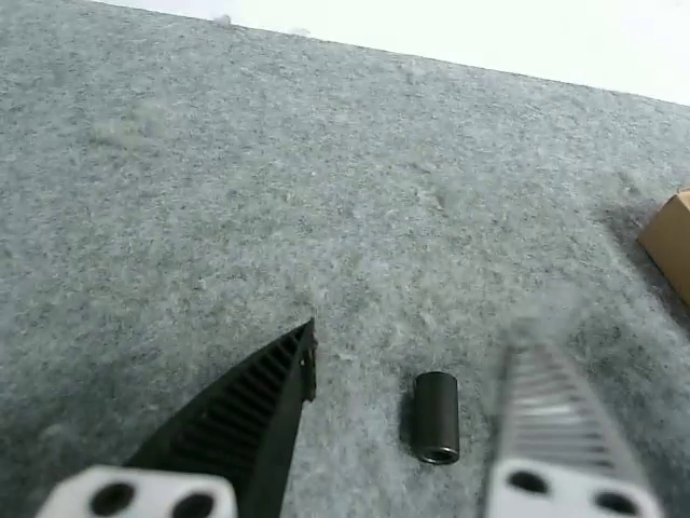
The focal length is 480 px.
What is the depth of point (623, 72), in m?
0.44
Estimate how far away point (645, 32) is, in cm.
41.6
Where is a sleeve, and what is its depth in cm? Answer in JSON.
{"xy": [437, 417], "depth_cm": 19.0}
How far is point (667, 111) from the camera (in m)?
0.45
